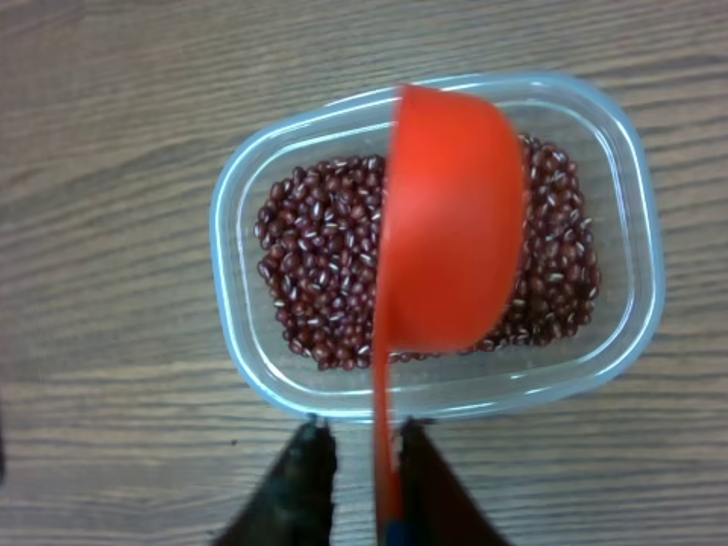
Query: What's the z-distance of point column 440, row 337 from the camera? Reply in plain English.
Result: About 10.0 cm from the camera.
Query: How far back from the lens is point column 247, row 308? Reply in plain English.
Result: The camera is 19.4 cm from point column 247, row 308.
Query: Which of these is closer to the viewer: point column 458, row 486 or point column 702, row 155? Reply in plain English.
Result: Looks like point column 458, row 486.
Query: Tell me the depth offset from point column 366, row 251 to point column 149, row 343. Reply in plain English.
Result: 7.1 cm behind.
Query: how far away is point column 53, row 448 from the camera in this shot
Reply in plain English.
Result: 28.2 cm.
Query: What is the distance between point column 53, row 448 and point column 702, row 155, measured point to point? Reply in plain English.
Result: Estimated: 37.4 cm.
